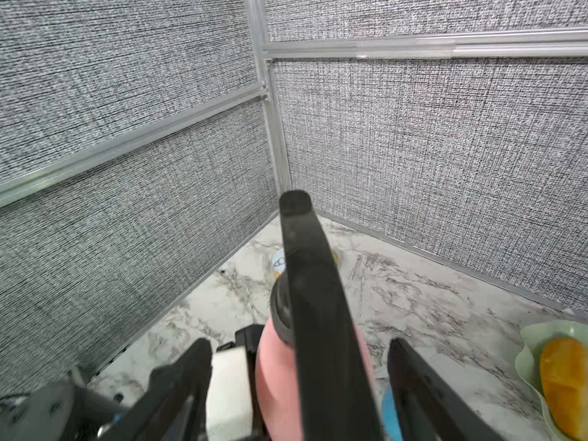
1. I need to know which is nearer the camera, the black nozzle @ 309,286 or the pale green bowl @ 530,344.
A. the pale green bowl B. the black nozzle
B
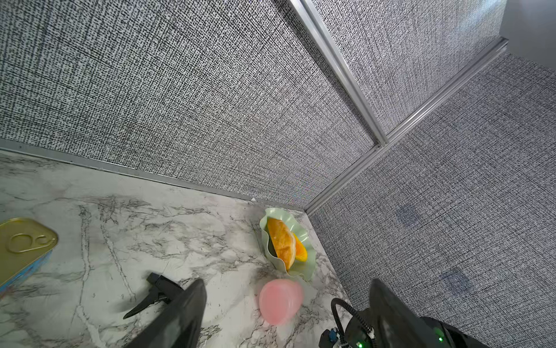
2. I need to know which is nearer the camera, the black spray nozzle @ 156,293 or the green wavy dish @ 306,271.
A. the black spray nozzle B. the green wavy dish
A
